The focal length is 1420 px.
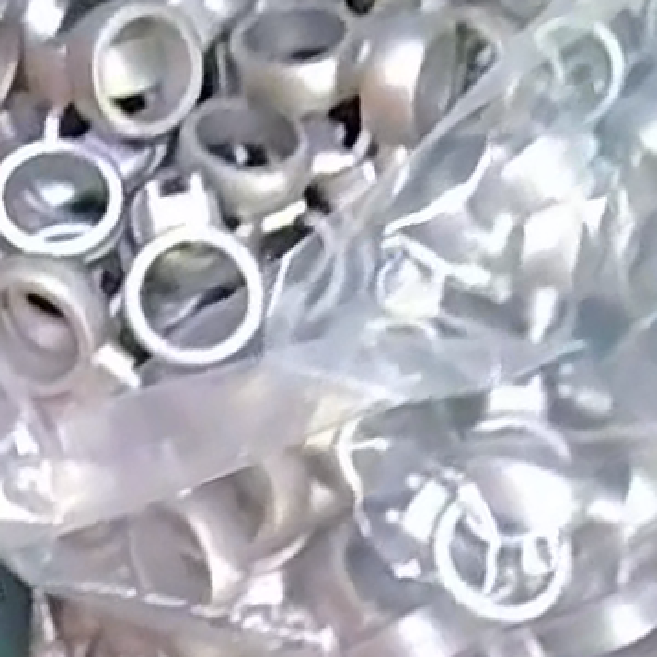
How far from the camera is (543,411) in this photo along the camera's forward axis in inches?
10.93

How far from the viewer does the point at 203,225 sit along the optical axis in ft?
0.84

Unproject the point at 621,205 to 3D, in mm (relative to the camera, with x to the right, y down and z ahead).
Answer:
(56, -24, 278)

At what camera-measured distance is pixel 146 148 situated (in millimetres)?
272

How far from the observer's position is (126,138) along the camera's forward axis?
27.0 centimetres

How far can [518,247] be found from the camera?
0.27 metres

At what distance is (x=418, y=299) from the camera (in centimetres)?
27.1

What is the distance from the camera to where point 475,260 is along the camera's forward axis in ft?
0.90

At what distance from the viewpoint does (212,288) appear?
27.6cm

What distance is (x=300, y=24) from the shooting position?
0.915 ft

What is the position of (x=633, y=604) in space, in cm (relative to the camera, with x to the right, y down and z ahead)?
(6.1, 5.5, 29.1)
